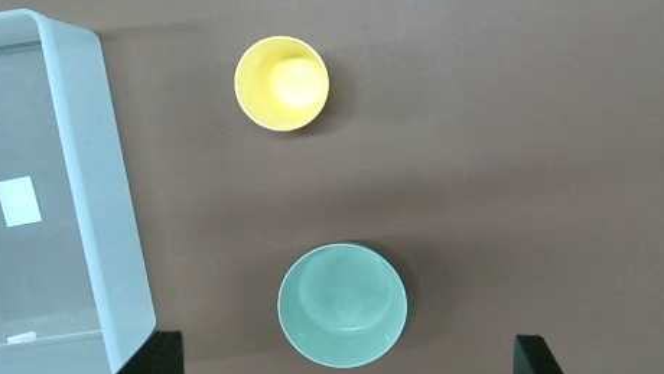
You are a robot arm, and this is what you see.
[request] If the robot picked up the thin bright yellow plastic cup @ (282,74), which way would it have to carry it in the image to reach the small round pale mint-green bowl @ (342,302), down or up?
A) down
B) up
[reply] A
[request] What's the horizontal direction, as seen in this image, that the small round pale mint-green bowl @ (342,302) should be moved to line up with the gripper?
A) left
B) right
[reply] B
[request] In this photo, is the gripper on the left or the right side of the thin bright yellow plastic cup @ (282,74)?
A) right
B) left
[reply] A
